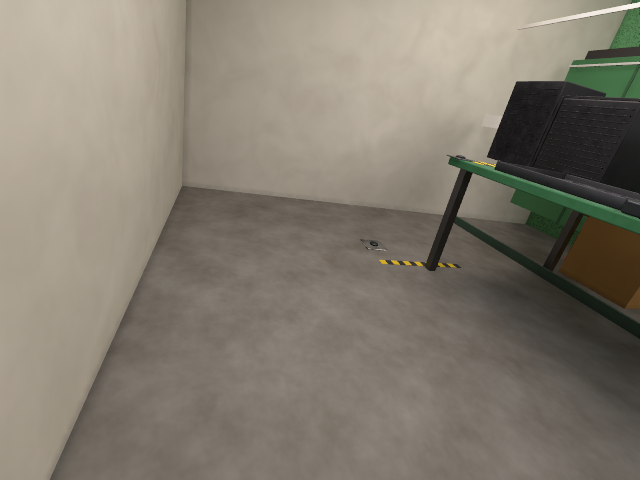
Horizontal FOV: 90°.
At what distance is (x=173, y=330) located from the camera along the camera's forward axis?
130.9 cm

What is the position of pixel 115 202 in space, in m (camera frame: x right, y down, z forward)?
(-0.721, -0.132, 1.125)

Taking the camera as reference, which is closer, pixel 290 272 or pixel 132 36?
pixel 132 36

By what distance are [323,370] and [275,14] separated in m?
2.753

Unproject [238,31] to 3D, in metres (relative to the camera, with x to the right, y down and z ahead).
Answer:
(-0.666, -1.703, 2.603)

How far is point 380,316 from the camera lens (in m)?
1.685

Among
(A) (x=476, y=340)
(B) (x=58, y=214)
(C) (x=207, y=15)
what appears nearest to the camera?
(B) (x=58, y=214)

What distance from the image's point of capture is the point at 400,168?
3.501 meters

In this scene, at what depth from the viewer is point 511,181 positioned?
5.413ft

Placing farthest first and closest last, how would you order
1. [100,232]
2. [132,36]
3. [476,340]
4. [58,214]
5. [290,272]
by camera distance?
1. [290,272]
2. [476,340]
3. [132,36]
4. [100,232]
5. [58,214]

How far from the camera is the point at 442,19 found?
2.953 metres

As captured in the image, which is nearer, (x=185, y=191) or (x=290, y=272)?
(x=290, y=272)

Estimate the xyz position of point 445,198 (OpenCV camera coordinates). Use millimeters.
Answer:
(1504, -497, 3821)

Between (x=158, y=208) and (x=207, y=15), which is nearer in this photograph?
(x=158, y=208)

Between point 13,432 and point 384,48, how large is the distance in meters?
3.368

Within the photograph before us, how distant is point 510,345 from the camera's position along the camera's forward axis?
1.673 metres

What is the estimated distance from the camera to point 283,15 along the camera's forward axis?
8.639 feet

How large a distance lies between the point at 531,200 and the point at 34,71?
4.231 metres

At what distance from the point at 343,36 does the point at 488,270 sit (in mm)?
2352

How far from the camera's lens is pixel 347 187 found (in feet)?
11.286

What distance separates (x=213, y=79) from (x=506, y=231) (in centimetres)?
352.8

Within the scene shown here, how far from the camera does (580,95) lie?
2284 mm

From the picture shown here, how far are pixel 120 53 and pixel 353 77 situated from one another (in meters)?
2.325
